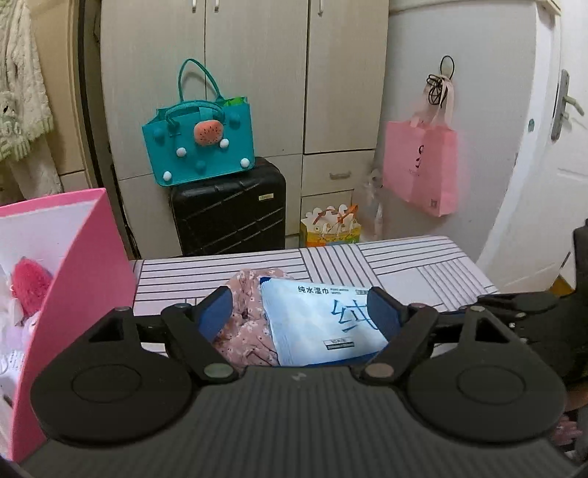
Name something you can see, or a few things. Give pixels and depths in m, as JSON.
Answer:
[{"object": "open pink box", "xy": [78, 265], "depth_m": 0.134}]

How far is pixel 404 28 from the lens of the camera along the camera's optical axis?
2.640 ft

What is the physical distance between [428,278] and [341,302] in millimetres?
139

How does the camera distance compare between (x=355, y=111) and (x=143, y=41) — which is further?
(x=355, y=111)

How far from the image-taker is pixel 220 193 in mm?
753

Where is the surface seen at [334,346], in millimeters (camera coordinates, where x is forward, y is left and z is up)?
(162, -24, -76)

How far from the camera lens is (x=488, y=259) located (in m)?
0.703

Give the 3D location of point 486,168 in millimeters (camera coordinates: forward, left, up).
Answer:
(619, -526, 161)

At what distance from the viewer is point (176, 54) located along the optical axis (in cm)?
67.5

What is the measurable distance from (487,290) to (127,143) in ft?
3.279

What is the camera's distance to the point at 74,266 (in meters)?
0.127

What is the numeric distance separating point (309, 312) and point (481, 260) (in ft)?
2.479

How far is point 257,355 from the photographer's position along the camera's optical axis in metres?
0.156

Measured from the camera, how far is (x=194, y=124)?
65.4cm

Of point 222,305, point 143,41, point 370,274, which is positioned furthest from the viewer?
point 143,41

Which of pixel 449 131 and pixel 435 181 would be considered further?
pixel 435 181

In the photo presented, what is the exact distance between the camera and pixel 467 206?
2.332 feet

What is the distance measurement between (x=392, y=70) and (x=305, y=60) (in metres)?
0.384
